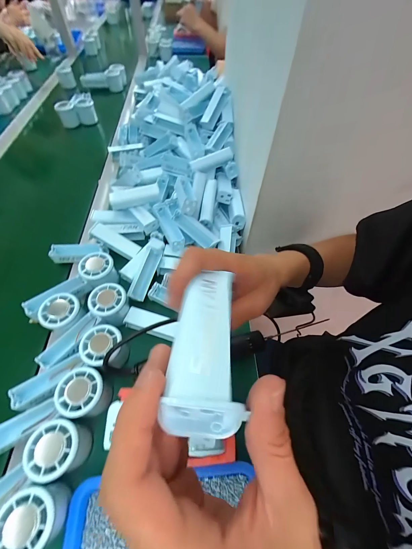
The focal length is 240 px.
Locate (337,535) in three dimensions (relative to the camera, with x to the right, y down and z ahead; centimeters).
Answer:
(9.2, 18.2, 16.7)

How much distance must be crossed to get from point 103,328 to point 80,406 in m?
0.10

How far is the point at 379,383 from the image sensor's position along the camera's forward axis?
248mm

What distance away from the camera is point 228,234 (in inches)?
19.35

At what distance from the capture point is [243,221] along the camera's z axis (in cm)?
49.2

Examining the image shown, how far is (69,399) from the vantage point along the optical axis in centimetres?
29.6

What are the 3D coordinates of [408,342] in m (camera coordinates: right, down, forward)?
(0.193, 0.065, 0.228)

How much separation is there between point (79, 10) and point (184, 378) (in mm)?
2921

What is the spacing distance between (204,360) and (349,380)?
0.867 feet

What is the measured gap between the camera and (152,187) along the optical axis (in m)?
0.50

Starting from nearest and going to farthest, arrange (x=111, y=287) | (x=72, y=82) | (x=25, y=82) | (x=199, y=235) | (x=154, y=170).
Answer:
(x=111, y=287) → (x=199, y=235) → (x=154, y=170) → (x=25, y=82) → (x=72, y=82)

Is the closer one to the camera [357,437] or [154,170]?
[357,437]

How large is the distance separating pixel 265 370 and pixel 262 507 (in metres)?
0.34

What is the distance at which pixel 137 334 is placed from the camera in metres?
0.32

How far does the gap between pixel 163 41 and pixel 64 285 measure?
1553 millimetres

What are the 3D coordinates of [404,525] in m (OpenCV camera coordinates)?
(0.187, 0.236, 0.225)

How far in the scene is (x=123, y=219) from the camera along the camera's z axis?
52.3cm

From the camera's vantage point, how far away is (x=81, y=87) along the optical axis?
102.1 centimetres

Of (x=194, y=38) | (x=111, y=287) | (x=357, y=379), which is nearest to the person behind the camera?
(x=357, y=379)

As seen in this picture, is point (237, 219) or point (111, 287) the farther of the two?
point (237, 219)

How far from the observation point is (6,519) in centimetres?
24.1

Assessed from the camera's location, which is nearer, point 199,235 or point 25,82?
point 199,235

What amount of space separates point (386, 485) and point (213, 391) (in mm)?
289
